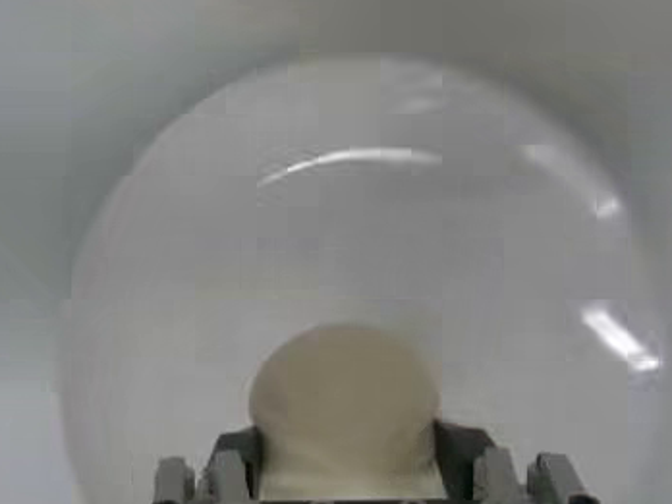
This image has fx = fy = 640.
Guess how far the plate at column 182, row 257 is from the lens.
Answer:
12.3 inches or so.
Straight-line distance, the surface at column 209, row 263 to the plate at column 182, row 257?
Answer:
0.5 inches or so.
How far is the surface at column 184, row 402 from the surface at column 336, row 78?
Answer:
Around 7.0 inches.
